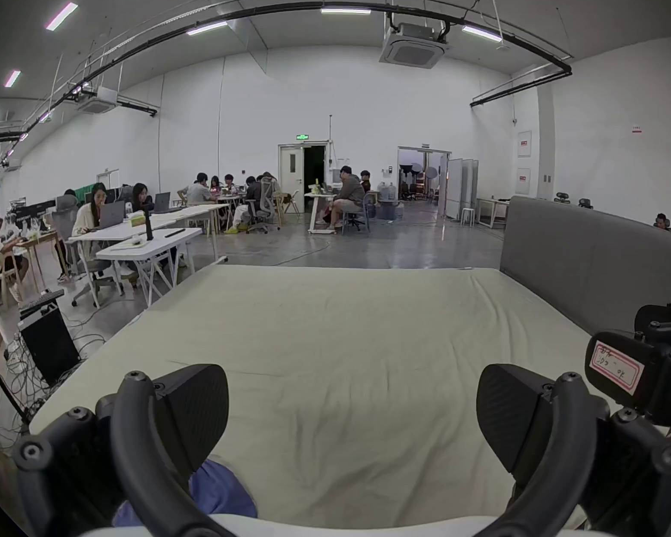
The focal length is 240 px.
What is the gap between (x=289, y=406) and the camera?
0.554m

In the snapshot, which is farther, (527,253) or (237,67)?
(237,67)

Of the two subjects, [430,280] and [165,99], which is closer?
[430,280]

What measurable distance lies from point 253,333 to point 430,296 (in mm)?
796

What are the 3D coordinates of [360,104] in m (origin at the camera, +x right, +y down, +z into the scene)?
(0.647, -4.571, 5.777)

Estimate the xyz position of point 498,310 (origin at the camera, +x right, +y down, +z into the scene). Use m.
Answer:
(0.726, 0.200, 0.928)

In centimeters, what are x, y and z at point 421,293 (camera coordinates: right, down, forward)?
(41.7, 12.4, 114.8)

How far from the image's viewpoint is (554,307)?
0.801 m

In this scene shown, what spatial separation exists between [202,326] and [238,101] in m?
7.298

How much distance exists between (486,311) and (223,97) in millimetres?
7998

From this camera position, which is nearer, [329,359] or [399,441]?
[399,441]

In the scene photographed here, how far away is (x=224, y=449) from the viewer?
41.2 cm

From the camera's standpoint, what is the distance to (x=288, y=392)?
0.599 meters

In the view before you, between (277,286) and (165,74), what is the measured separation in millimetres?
9038

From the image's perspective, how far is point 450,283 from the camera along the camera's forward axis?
1240 millimetres

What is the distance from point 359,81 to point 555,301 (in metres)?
7.208

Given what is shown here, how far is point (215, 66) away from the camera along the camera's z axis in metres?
5.093

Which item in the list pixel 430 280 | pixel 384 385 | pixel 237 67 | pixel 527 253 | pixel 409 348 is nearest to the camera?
pixel 384 385

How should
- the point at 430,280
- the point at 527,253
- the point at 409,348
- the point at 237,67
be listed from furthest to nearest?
the point at 237,67
the point at 430,280
the point at 527,253
the point at 409,348

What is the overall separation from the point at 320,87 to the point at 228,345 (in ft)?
23.507

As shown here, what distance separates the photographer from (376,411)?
53.8 centimetres

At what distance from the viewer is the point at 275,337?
0.829 metres

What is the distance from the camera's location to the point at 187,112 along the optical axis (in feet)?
18.192
